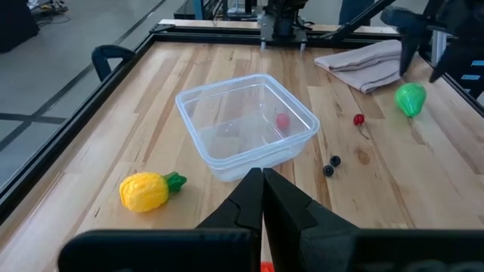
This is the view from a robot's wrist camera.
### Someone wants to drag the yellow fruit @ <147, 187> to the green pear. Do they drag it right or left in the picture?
Right

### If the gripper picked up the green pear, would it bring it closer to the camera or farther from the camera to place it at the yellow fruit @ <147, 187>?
Closer

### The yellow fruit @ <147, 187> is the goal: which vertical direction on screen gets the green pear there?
Down

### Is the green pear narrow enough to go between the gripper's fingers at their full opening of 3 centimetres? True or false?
False

